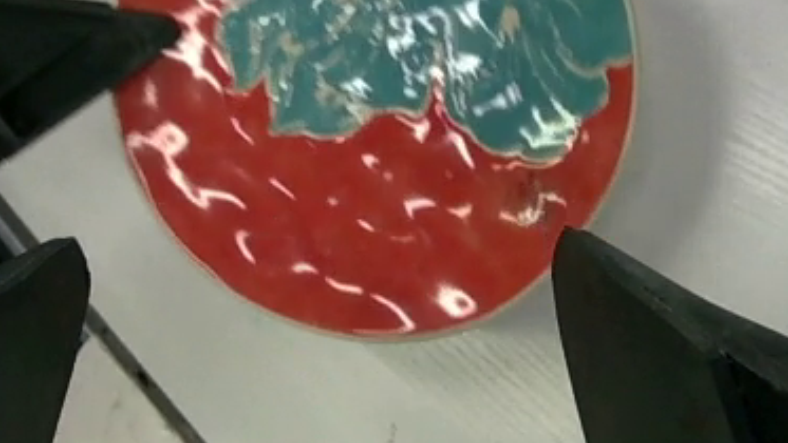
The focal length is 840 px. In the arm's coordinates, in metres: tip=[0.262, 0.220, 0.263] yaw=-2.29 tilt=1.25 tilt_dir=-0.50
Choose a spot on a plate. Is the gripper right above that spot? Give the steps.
Plate: at (389, 104)
Going straight down, the gripper lands at: (665, 333)
Error right in the picture ≈ -0.069 m
Error up in the picture ≈ 0.085 m
Picture right, in the arm's axes = (cos(yaw), sin(yaw)) = (cos(-2.29), sin(-2.29)) = (-0.659, -0.752)
Picture up, in the arm's axes = (-sin(yaw), cos(yaw)) = (0.752, -0.659)
Move = error right * picture right + error up * picture up = -0.069 * (-0.659, -0.752) + 0.085 * (0.752, -0.659) = (0.109, -0.004) m
New position = tip + move = (0.262, 0.220) + (0.109, -0.004) = (0.371, 0.216) m
Distance to move = sqrt(0.109^2 + (-0.004)^2) = 0.109 m
Lined up (within 0.02 m)? 0.109 >= 0.02, so no
